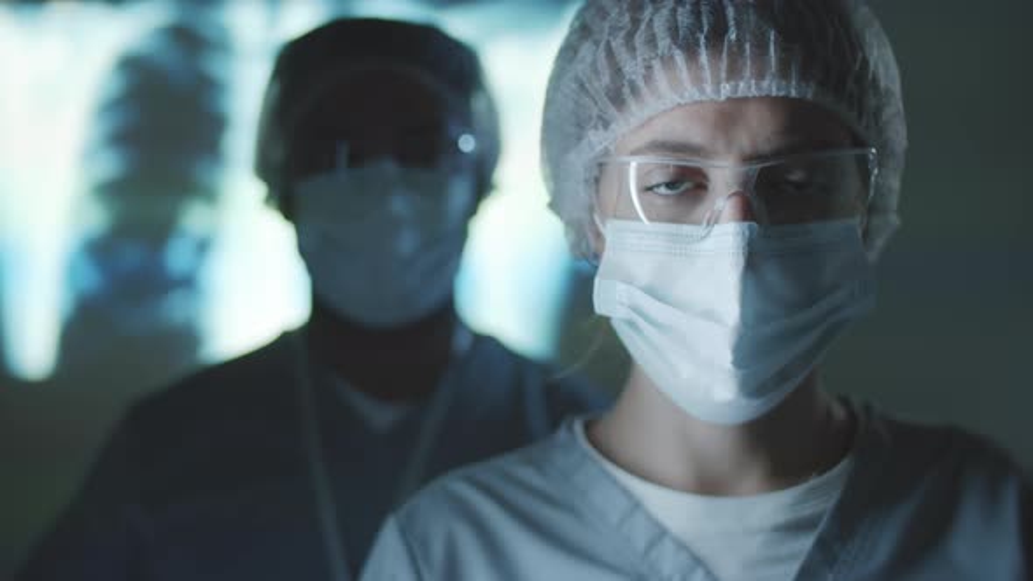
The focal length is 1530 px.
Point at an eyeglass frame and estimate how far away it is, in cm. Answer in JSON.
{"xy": [748, 168], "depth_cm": 81.2}
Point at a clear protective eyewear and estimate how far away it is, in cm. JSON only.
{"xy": [748, 182], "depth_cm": 81.5}
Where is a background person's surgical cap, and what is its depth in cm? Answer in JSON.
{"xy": [370, 53], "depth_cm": 108.4}
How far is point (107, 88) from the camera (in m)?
1.224
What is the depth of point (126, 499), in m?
1.114
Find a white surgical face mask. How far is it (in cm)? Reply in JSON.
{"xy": [730, 305], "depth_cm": 81.2}
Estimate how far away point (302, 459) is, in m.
1.102
